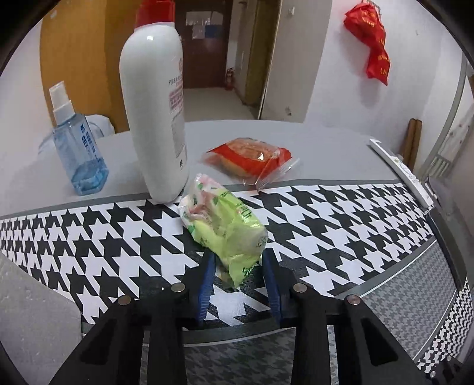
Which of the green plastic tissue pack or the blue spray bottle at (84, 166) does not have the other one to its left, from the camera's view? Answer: the blue spray bottle
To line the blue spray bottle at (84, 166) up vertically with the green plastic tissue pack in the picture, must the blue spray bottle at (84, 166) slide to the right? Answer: yes
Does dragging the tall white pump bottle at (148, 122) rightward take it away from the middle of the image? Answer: no
